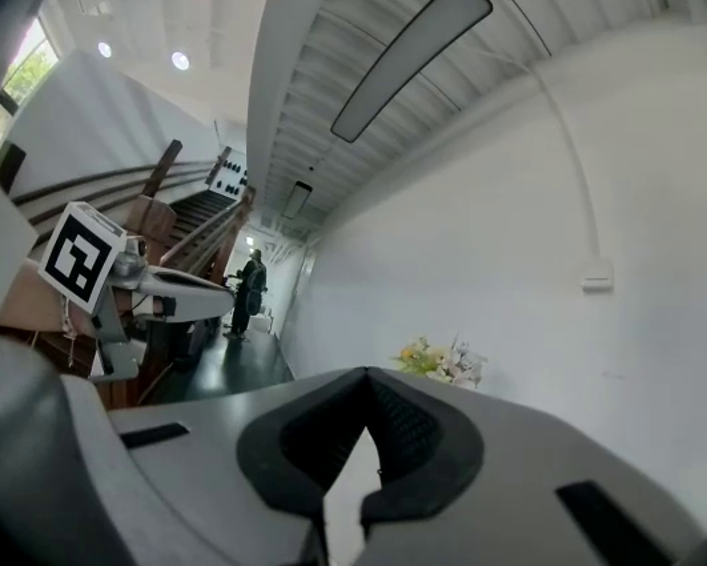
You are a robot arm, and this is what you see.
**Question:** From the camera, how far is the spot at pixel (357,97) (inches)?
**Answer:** about 35.9 in

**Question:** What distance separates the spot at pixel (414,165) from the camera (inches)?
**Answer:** about 55.5 in

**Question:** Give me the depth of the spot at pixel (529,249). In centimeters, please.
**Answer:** about 55.2 cm

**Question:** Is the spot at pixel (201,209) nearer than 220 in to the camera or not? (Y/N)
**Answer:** Y

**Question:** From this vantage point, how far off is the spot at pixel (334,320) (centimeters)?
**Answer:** about 185.5 cm

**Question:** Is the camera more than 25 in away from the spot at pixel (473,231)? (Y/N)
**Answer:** Y

